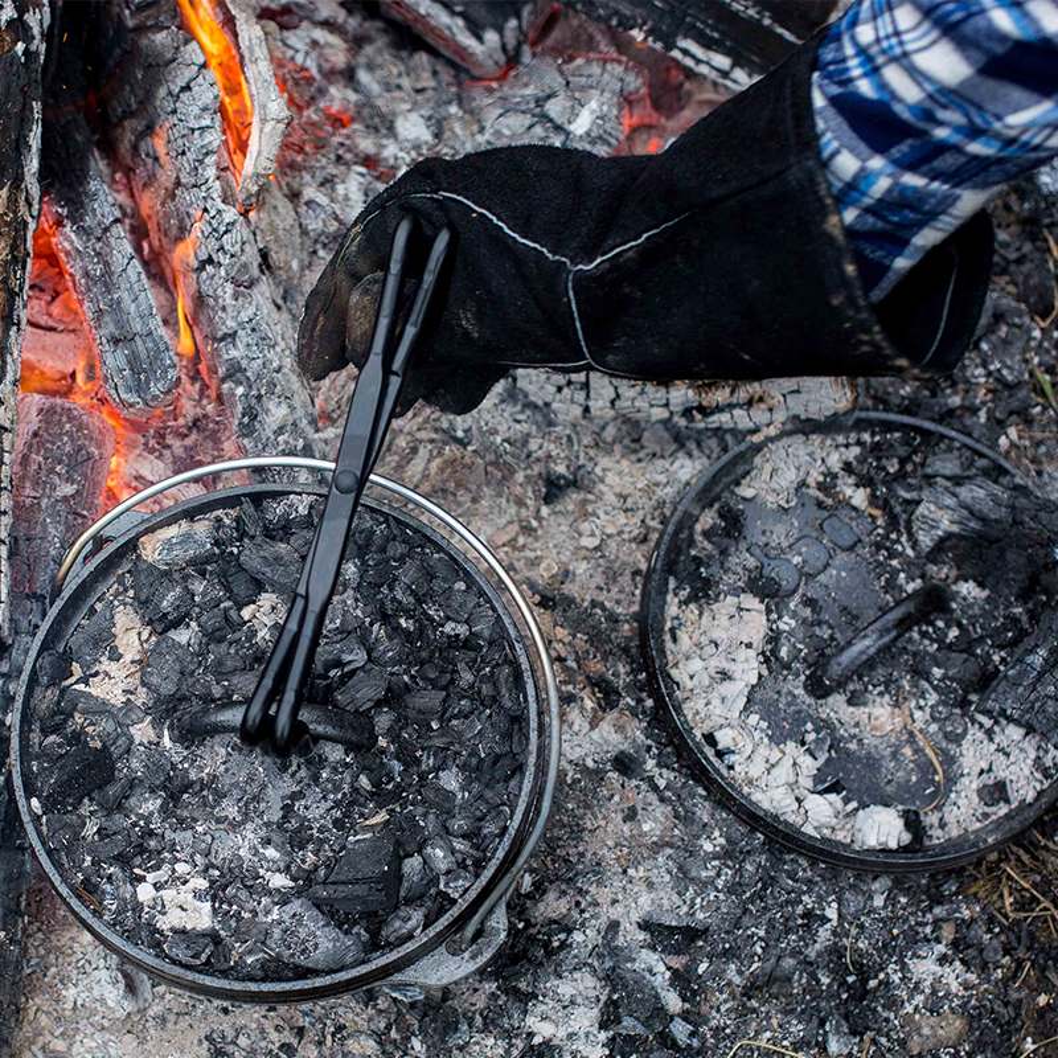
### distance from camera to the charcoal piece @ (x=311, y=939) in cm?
61.3

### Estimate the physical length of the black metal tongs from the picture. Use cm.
24.7

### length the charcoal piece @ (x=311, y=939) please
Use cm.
4.5

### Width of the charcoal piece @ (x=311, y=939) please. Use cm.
2.8

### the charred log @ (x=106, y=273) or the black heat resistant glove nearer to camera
black heat resistant glove

